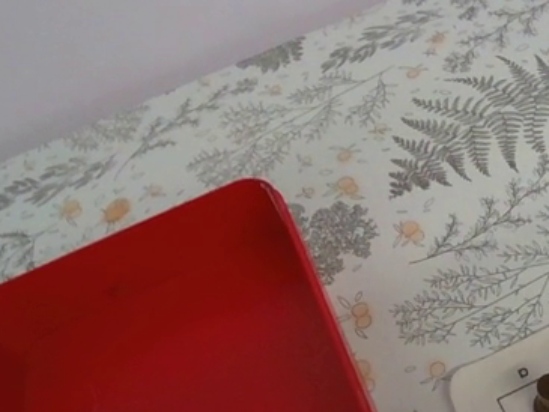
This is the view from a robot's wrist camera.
the spot at (248, 295) compared to the spot at (489, 334), nearer: the spot at (489, 334)
camera-nearest of the red plastic tray at (161, 373) and the spot at (340, 115): the red plastic tray at (161, 373)
the spot at (312, 101) z distance from camera: 49 cm
distance camera to the spot at (513, 149): 40 cm
the spot at (489, 325) / the red plastic tray at (161, 373) distance: 19 cm
shallower of the spot at (489, 325) and the spot at (12, 358): the spot at (489, 325)
Euclidean the spot at (12, 358)–the spot at (513, 149): 33 cm
